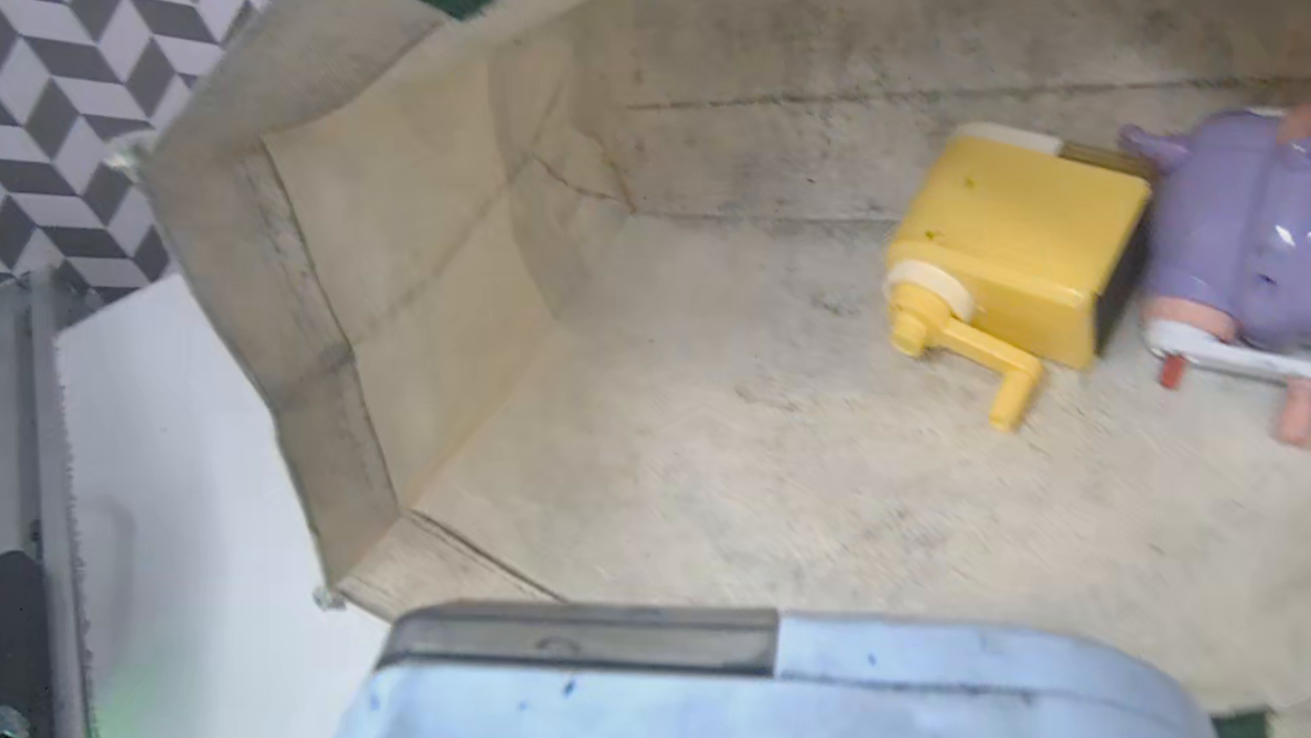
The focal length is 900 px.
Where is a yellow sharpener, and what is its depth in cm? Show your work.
Position in the image: (1014, 256)
Endpoints: (910, 208), (1112, 323)
Span in pixels = √((1112 − 910)² + (323 − 208)²) = 232 px
Real span ≈ 7.9 cm
Distance = focal length × real span / span in pixels = 900 × 7.9 / 232 = 30.6 cm
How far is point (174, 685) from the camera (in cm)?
31.7
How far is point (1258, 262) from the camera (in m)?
0.298
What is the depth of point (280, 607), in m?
0.332
